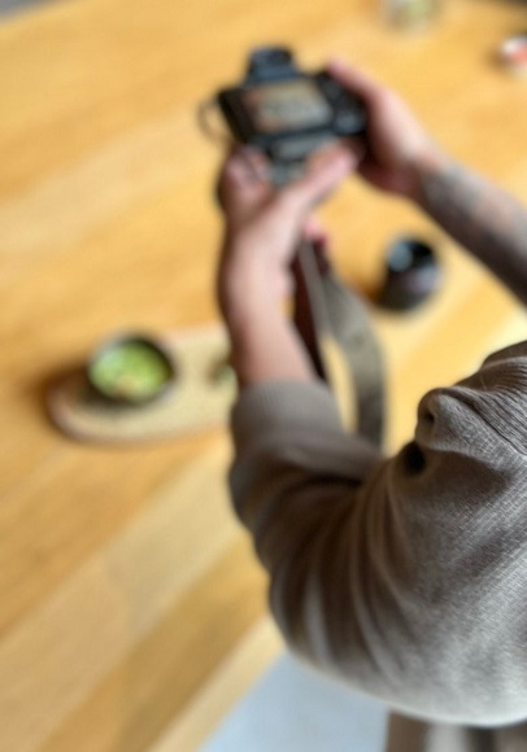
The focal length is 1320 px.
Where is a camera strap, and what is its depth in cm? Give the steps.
Location: (345, 333)
Edges: (301, 245), (382, 442)
Size in pixels = √((382 - 301)² + (442 - 245)²) = 213 px
Physical size ≈ 18.7 cm
Distance from the camera = focal length × physical size / size in pixels = 1320 × 18.7 / 213 = 115.9 cm
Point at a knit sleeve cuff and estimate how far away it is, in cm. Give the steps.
Location: (284, 410)
Edges: (231, 415), (336, 405)
Size in pixels = √((336 - 231)² + (415 - 405)²) = 105 px
Physical size ≈ 8.3 cm
Distance from the camera = focal length × physical size / size in pixels = 1320 × 8.3 / 105 = 104.3 cm
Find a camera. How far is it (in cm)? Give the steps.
Location: (288, 110)
Edges: (218, 92), (364, 131)
Size in pixels = √((364 - 218)² + (131 - 92)²) = 151 px
Physical size ≈ 13.5 cm
Distance from the camera = focal length × physical size / size in pixels = 1320 × 13.5 / 151 = 118.0 cm
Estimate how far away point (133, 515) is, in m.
1.102
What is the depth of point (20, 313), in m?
1.232
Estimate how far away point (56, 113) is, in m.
1.466
